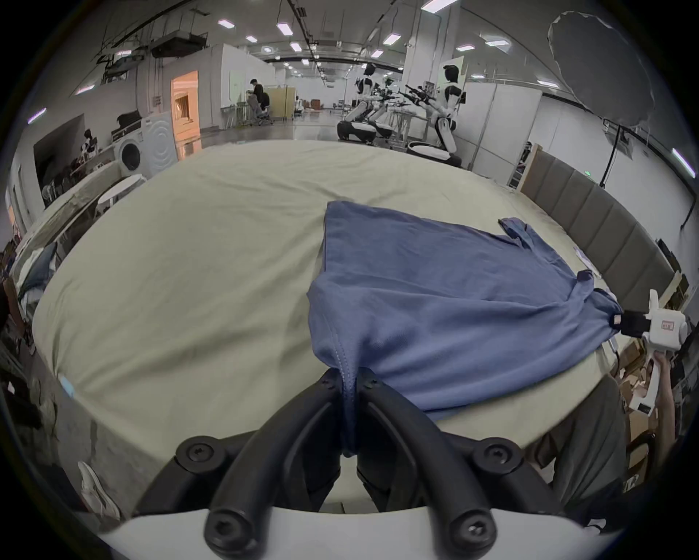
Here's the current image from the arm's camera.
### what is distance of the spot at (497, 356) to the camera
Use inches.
About 6.4 in.

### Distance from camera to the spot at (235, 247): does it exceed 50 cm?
No.

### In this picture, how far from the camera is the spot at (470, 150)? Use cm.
About 275.8 cm.

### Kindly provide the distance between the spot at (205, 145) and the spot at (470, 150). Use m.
About 5.389 m.

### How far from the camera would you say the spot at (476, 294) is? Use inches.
About 8.8 in.

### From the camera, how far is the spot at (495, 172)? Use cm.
About 230.3 cm.

